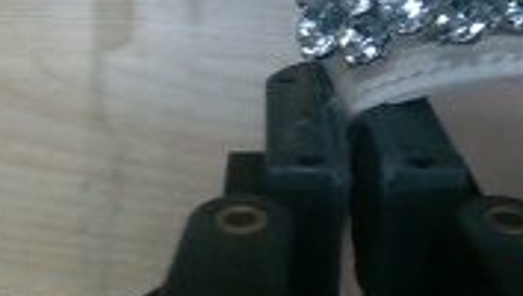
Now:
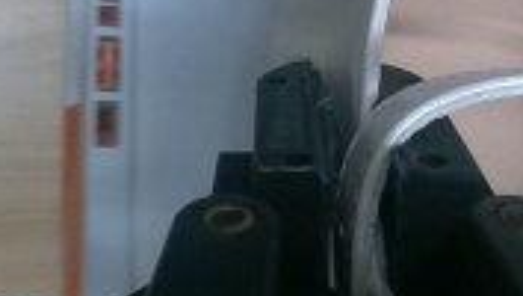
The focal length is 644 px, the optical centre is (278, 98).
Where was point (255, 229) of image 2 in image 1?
on the gripper
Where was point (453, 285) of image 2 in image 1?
on the gripper
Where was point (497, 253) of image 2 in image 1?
on the gripper
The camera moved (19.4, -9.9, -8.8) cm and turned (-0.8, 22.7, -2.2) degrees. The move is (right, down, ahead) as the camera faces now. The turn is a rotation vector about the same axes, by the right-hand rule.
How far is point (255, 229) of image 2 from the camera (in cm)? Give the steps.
In image 1: it moves with the camera, so can't triangulate
Depth ≈ 7.1 cm
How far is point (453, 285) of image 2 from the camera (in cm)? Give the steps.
In image 1: it moves with the camera, so can't triangulate
Depth ≈ 7.8 cm
